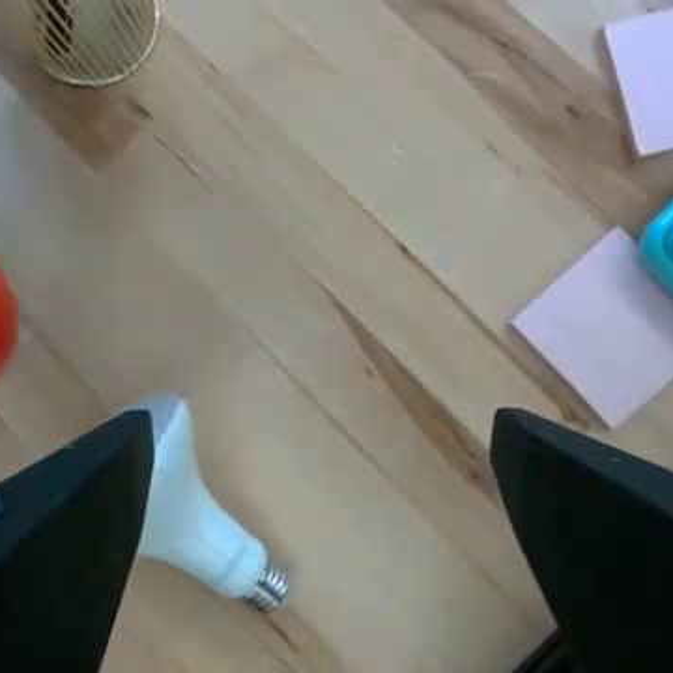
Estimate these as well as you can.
[request] In which direction, leftward or rightward from the camera, would a sideways sweep of the pink note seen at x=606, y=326 bring it into contact with the bulb?
A) rightward B) leftward
[reply] B
[request] If this photo were cut into a left photo and a right photo, which one, right or left, would the bulb mostly fit into?
A) left B) right
[reply] A
